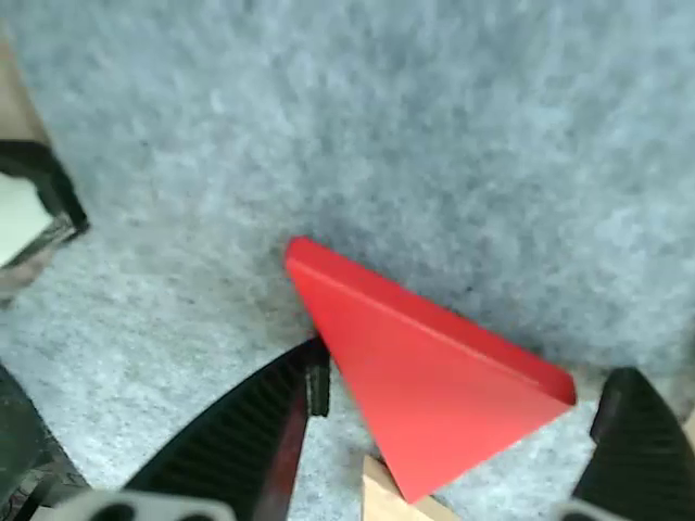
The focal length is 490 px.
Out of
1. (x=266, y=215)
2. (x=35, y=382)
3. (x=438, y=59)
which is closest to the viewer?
(x=438, y=59)

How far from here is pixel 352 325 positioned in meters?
0.098

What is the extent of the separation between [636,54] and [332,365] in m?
0.085

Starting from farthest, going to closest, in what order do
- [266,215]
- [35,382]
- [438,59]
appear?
[35,382] > [266,215] > [438,59]

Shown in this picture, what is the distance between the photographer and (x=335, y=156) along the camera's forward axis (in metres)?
0.083

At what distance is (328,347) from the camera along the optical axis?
0.106m

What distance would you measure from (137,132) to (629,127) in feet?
0.261

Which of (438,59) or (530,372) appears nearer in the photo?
(438,59)

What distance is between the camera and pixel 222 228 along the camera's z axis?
0.317ft

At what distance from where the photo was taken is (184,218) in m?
0.097

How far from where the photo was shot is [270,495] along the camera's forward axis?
0.085m

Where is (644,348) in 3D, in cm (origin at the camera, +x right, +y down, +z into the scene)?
(5.8, 1.8, 10.1)

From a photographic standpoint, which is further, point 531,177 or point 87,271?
point 87,271

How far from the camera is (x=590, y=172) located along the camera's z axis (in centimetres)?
7.8

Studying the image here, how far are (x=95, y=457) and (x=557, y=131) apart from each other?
18.0 centimetres

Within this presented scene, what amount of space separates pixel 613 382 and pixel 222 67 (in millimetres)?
96

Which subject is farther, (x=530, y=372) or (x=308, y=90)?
(x=530, y=372)

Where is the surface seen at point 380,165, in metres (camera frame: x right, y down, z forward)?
(0.003, -0.016, 0.083)

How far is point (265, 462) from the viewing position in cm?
8.5

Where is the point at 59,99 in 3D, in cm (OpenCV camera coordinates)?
(-5.1, -2.8, 8.3)

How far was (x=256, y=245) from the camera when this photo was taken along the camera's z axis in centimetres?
9.9

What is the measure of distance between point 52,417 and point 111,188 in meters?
0.103
